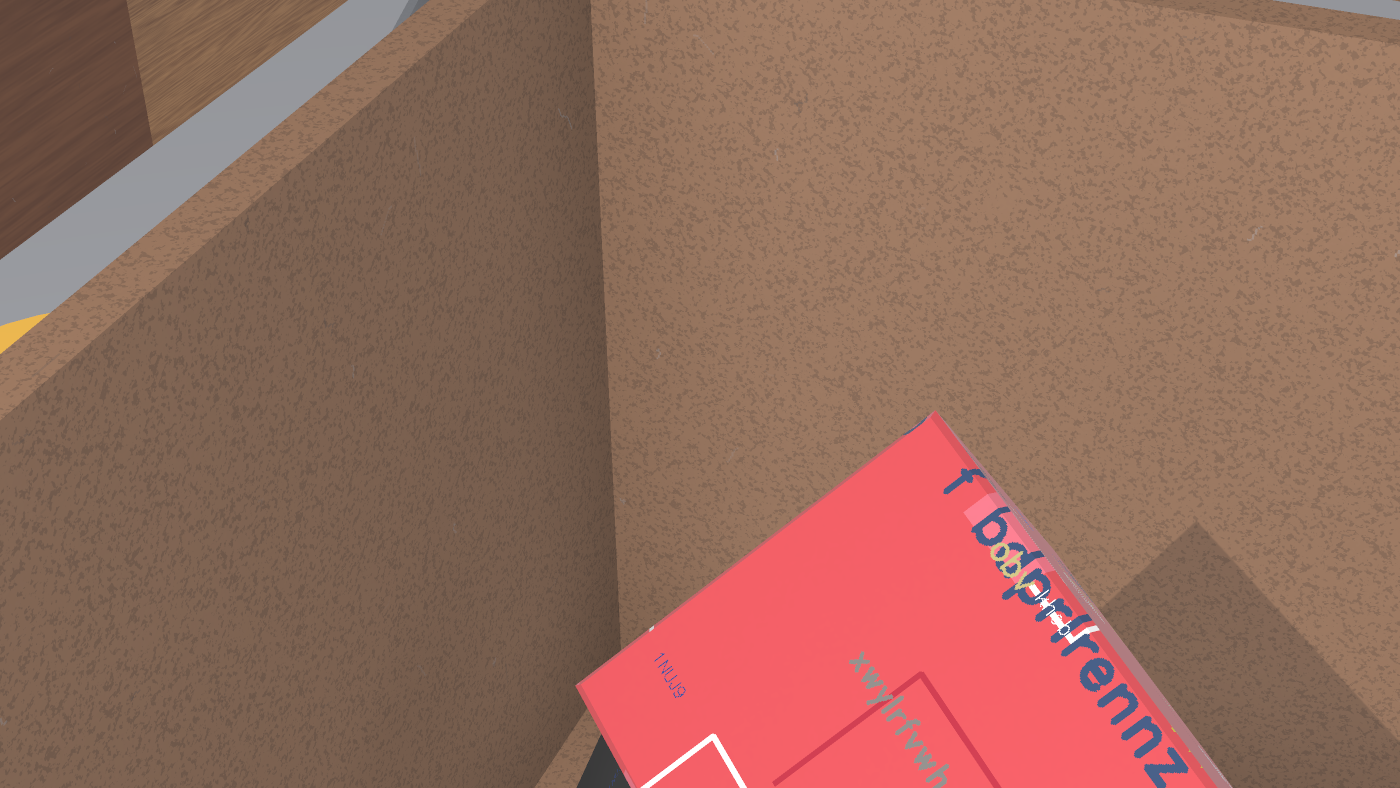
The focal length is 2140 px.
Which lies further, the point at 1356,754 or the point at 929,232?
the point at 1356,754

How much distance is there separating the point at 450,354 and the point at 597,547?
3.59 inches

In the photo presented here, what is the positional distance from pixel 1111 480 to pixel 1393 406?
0.171ft

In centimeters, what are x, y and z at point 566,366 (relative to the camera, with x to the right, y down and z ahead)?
(-2.4, -0.5, 39.2)

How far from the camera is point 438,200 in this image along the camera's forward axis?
33.0cm

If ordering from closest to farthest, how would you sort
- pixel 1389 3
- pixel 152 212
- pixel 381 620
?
pixel 381 620
pixel 152 212
pixel 1389 3

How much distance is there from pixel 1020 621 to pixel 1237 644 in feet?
0.664

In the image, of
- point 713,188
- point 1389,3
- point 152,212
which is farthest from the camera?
point 1389,3

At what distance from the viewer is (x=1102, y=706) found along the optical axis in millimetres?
191

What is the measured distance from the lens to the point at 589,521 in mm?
420

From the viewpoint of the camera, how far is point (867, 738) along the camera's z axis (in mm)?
200

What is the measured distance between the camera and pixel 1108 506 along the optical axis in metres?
0.382

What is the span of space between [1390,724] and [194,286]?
0.756 feet

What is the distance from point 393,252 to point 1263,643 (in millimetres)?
174

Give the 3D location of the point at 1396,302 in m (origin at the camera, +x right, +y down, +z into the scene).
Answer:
(0.110, -0.014, 0.338)

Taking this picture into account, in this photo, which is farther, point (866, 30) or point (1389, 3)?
point (1389, 3)

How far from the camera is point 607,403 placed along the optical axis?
1.362 feet

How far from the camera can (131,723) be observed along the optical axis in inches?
11.09

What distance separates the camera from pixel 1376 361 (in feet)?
1.131

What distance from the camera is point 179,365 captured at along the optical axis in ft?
0.898

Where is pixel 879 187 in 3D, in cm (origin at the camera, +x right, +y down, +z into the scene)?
(3.1, -3.5, 36.4)

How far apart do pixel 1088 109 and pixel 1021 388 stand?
2.23 inches

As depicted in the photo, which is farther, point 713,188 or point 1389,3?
point 1389,3
